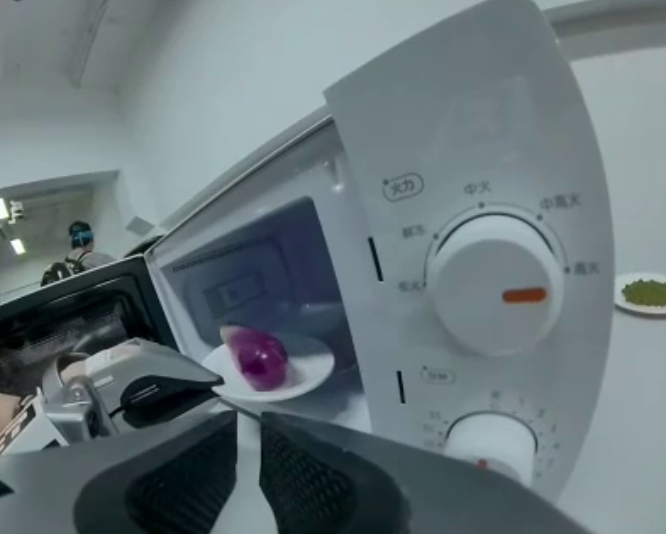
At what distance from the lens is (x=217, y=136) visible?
58.37 inches

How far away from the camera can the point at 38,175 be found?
1195mm

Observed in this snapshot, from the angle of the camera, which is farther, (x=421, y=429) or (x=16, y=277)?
(x=16, y=277)

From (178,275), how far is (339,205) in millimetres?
302

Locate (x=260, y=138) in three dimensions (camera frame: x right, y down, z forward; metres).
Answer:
(-0.380, -0.748, 1.356)

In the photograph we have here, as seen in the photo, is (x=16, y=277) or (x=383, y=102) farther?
(x=16, y=277)

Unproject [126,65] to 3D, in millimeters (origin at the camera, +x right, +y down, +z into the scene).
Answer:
(-1879, -2163, 1670)

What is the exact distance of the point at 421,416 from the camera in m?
0.11

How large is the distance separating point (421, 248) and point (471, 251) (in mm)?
24

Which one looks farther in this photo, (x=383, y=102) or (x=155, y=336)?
(x=155, y=336)

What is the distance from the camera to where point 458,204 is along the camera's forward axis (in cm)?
8.3

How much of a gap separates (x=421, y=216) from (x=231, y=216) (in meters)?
0.15

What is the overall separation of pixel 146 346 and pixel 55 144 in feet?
9.30

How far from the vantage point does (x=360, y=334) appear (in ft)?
0.53

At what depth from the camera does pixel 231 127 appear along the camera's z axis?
1419 mm

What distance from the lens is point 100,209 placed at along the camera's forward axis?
97.94 inches

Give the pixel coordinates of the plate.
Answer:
[299,370]

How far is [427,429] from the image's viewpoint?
0.369 feet

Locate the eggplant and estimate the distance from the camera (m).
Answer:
(263, 356), 0.201 m
